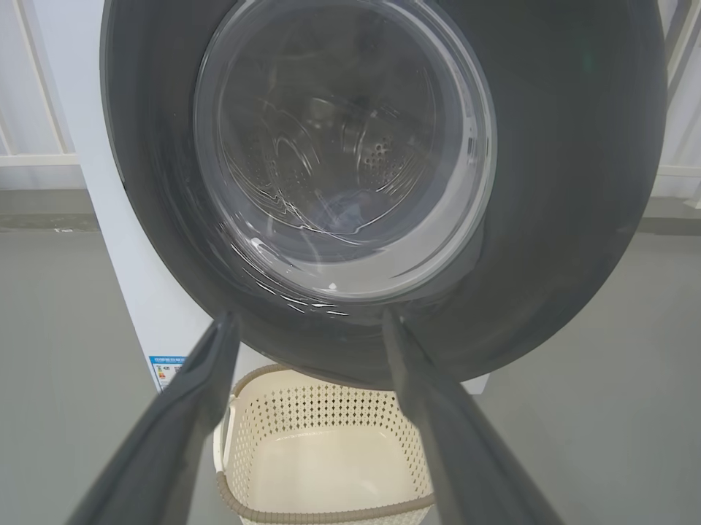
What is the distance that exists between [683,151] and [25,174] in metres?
2.206

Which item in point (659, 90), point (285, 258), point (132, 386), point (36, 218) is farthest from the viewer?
point (36, 218)

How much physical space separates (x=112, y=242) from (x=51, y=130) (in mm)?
848

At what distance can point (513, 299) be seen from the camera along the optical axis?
30.4 centimetres

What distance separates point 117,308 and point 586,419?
0.950m

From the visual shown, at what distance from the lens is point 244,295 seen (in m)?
0.430

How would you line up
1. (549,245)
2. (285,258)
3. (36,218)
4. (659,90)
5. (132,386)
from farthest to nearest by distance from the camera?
(36,218), (132,386), (285,258), (549,245), (659,90)

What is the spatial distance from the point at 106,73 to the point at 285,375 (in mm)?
433

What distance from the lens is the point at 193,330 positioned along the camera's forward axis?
50.5 cm

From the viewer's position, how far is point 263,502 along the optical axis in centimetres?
48.6

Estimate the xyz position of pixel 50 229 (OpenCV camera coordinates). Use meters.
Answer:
(-0.929, -0.102, 1.016)

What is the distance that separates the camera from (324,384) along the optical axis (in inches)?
21.66

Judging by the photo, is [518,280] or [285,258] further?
[285,258]

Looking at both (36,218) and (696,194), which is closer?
(36,218)

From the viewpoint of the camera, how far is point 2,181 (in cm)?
103.8

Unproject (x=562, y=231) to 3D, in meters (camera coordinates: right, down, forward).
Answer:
(0.154, -0.022, 0.268)

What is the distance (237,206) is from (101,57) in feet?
0.656

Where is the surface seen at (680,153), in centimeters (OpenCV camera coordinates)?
(114.1, -37.8, 125.9)

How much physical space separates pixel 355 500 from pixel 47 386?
1.886 ft

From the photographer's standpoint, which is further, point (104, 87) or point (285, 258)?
point (285, 258)

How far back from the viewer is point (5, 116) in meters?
0.908

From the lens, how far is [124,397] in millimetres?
597

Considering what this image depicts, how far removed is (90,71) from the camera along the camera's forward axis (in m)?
0.329
